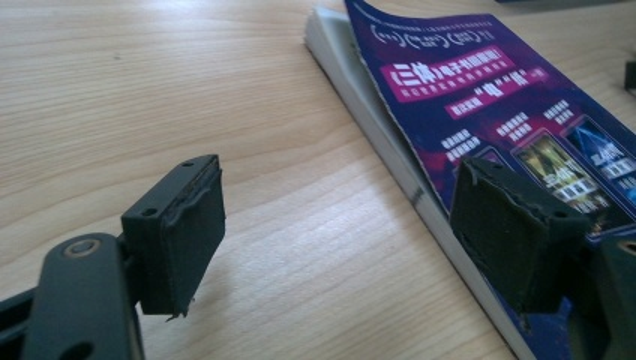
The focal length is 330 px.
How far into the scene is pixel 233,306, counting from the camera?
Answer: About 4.6 inches.
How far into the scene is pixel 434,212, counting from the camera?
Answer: About 5.7 inches.
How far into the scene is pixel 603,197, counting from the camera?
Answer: About 6.8 inches.
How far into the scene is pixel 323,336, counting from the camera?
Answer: About 4.6 inches.
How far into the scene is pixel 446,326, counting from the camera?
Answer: About 5.0 inches.
